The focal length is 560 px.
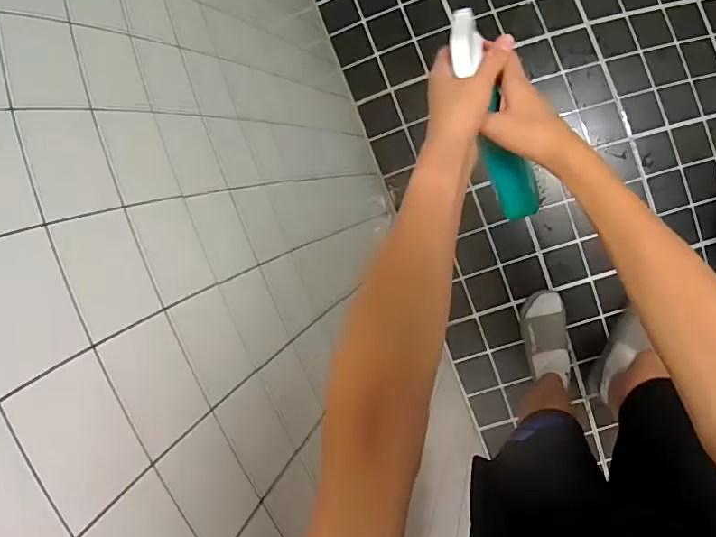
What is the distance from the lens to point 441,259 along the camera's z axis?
0.426 metres

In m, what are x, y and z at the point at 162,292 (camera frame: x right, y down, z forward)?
(-0.175, 0.016, 0.476)

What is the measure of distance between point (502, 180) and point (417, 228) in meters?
0.191

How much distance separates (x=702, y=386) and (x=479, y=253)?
1032 millimetres

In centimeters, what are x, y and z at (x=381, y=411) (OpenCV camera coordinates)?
(1.5, 9.5, 36.3)

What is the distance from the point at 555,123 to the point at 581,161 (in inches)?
1.99

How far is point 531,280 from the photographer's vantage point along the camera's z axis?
1.292 m

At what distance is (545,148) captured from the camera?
0.432 m

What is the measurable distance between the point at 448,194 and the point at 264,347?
11.08 inches

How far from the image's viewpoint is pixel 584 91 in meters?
1.159

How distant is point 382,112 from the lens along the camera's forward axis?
1378mm

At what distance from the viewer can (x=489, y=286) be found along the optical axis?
1327 millimetres

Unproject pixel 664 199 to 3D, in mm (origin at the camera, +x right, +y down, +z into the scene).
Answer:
(705, -186, 1157)

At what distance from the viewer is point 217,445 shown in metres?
0.472

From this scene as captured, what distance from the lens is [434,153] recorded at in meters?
0.449

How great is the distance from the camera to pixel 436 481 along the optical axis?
36.46 inches
